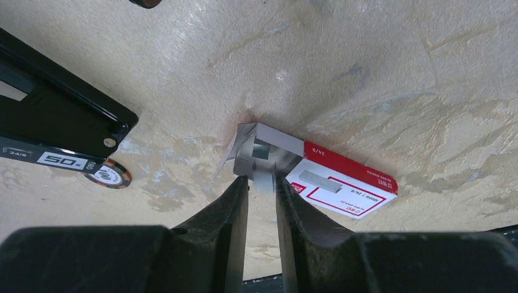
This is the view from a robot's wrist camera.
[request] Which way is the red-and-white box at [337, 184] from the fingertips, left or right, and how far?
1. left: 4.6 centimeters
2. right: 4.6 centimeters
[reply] 2.
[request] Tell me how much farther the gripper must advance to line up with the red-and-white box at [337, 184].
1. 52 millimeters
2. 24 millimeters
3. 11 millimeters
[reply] 3.
